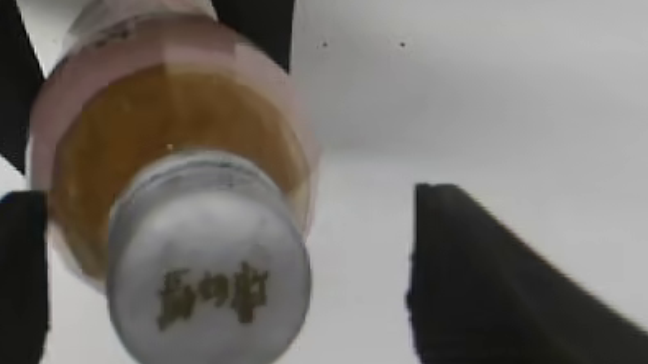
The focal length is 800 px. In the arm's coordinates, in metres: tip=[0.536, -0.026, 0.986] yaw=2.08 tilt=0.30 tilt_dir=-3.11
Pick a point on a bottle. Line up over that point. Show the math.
Bottle: pixel (197, 112)
Where the gripper would land: (235, 250)
Offset right in the picture ~ -0.003 m
Offset up in the picture ~ 0.018 m
Picture right, in the arm's axes = (cos(yaw), sin(yaw)) = (cos(2.08), sin(2.08)) = (-0.487, 0.873)
Picture up, in the arm's axes = (-sin(yaw), cos(yaw)) = (-0.873, -0.487)
Move = offset right * picture right + offset up * picture up = -0.003 * (-0.487, 0.873) + 0.018 * (-0.873, -0.487) = (-0.014, -0.011) m
Goal = tip + move = (0.536, -0.026) + (-0.014, -0.011) = (0.522, -0.037) m
Length of the move = sqrt((-0.014)**2 + (-0.011)**2) = 0.018 m
Lined up to begin with (within 0.02 m)? 0.018 < 0.02, so yes
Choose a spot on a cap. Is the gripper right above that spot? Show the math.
Cap: pixel (209, 271)
Where the gripper would land: (235, 250)
Offset right in the picture ~ -0.006 m
Offset up in the picture ~ 0.006 m (as if seen from straight overhead; perspective puts the point's pixel below the landing spot)
Picture right, in the arm's axes = (cos(yaw), sin(yaw)) = (cos(2.08), sin(2.08)) = (-0.487, 0.873)
Picture up, in the arm's axes = (-sin(yaw), cos(yaw)) = (-0.873, -0.487)
Move = offset right * picture right + offset up * picture up = -0.006 * (-0.487, 0.873) + 0.006 * (-0.873, -0.487) = (-0.002, -0.008) m
Goal = tip + move = (0.536, -0.026) + (-0.002, -0.008) = (0.534, -0.034) m
Length of the move = sqrt((-0.002)**2 + (-0.008)**2) = 0.008 m
Lined up (within 0.02 m)? 0.008 < 0.02, so yes
